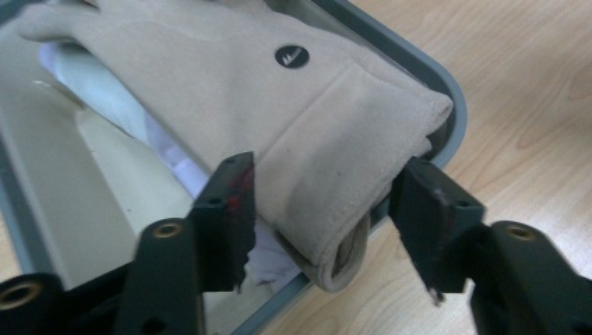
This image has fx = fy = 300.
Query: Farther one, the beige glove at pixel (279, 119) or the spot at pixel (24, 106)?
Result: spot at pixel (24, 106)
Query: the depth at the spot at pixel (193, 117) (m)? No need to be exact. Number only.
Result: 0.13
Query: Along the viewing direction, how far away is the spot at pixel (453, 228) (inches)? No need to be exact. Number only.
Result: 3
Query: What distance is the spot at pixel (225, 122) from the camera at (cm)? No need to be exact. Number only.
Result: 12
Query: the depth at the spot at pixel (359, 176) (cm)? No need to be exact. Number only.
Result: 9
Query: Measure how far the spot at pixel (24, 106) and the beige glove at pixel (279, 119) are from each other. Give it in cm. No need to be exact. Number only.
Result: 20
